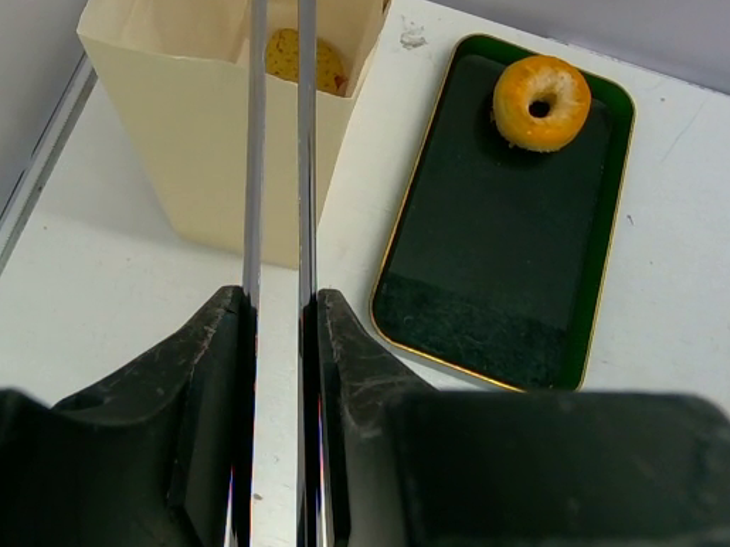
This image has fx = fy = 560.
toward the tan pastry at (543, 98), the camera-relative depth direction for the bag at (165, 17): farther
Taking the bag at (165, 17) as reference, the tan pastry appears on the right side in the photo.
